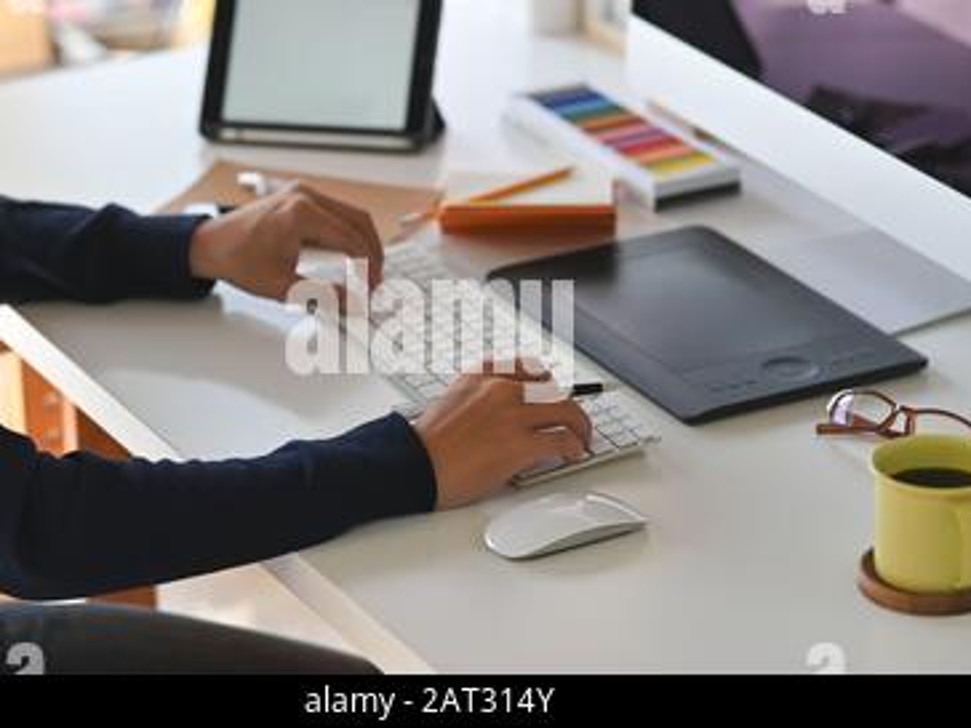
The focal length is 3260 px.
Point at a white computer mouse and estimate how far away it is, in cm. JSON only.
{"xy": [561, 524], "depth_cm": 219.7}
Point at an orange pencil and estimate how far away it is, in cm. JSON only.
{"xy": [494, 196], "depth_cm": 267.5}
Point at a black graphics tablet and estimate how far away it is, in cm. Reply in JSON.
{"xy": [710, 324], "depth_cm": 246.2}
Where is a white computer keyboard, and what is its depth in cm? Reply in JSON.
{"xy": [502, 345], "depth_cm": 244.8}
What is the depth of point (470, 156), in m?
2.830
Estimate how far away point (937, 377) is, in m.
2.398
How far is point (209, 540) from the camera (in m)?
2.176
